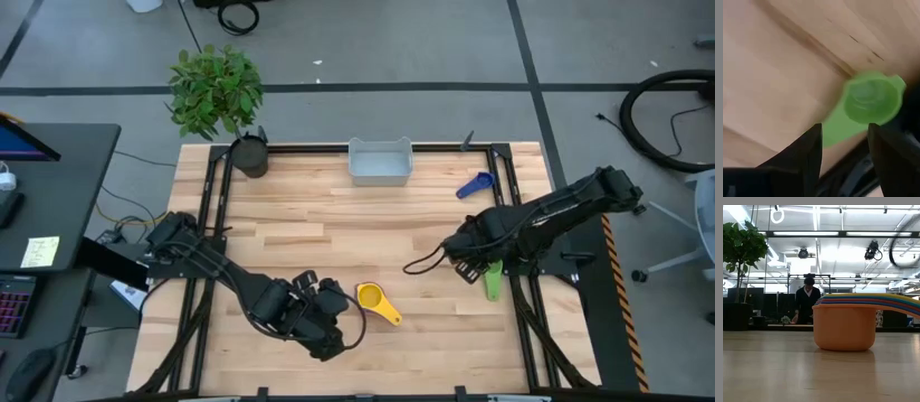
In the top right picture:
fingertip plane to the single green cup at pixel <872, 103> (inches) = 3.7
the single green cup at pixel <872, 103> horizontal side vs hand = right
